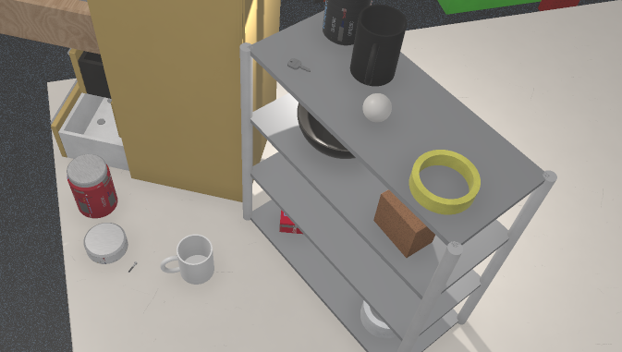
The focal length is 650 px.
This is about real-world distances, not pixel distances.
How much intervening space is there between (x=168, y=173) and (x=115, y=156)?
12.7 cm

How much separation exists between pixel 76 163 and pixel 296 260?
0.495m

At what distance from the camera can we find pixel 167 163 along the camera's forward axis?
141.2cm

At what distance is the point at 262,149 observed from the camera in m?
1.545

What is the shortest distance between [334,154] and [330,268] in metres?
0.371

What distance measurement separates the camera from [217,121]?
1265 mm

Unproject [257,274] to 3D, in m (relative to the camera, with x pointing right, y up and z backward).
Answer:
(-0.112, -0.207, -1.362)

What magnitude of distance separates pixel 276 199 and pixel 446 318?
1.399 feet

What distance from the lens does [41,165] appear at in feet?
7.953

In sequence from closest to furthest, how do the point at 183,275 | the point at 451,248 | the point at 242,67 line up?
the point at 451,248, the point at 242,67, the point at 183,275

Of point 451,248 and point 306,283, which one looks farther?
point 306,283

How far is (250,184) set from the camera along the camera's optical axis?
52.67 inches

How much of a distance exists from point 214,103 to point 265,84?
0.636ft

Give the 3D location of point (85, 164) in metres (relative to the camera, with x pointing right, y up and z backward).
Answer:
(-0.462, 0.023, -1.341)

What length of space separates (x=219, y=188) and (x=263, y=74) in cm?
27.7

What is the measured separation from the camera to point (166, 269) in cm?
131.5

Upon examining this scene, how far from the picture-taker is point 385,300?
1157mm

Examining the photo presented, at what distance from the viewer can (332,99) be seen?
0.997 meters

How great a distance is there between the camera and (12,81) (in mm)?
2663

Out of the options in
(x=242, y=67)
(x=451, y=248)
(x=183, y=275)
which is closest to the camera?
(x=451, y=248)

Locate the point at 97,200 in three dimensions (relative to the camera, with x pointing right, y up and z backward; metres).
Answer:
(-0.445, -0.052, -1.362)

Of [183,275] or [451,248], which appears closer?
[451,248]

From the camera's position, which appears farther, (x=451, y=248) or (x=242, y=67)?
(x=242, y=67)
